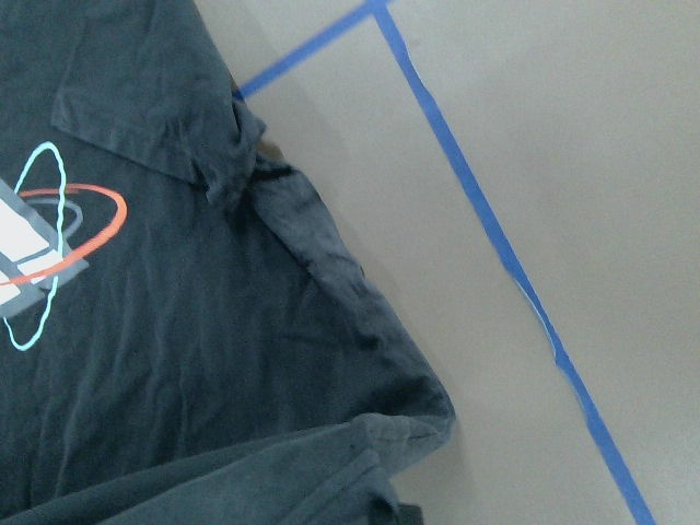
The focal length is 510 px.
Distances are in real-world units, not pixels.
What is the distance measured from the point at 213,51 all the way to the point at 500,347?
283 millimetres

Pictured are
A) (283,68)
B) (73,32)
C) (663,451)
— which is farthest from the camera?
(73,32)

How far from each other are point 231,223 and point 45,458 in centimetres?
23.0

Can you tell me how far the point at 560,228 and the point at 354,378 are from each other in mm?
161

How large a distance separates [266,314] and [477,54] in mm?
221

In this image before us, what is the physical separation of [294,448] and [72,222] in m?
0.293

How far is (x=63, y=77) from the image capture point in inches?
15.50

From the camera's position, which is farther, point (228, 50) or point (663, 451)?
point (228, 50)

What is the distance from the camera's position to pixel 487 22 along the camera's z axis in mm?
321

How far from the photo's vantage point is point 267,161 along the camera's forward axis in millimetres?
350

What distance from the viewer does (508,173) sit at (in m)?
0.319

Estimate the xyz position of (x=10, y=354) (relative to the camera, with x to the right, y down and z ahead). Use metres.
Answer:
(-0.267, 0.074, 0.395)

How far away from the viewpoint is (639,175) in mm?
300

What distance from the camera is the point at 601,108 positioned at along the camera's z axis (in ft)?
1.002

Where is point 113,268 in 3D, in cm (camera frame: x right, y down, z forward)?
(-17.9, 0.6, 38.1)

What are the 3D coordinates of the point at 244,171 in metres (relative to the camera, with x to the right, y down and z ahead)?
(-0.074, -0.062, 0.349)

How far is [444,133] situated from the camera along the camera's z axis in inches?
12.93

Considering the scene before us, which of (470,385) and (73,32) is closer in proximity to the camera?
(470,385)

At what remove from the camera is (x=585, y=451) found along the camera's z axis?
1.009 ft

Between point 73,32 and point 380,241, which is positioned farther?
point 73,32

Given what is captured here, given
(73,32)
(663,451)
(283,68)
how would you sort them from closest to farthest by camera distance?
1. (663,451)
2. (283,68)
3. (73,32)

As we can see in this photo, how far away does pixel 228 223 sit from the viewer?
14.28 inches

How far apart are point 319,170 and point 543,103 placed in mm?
149
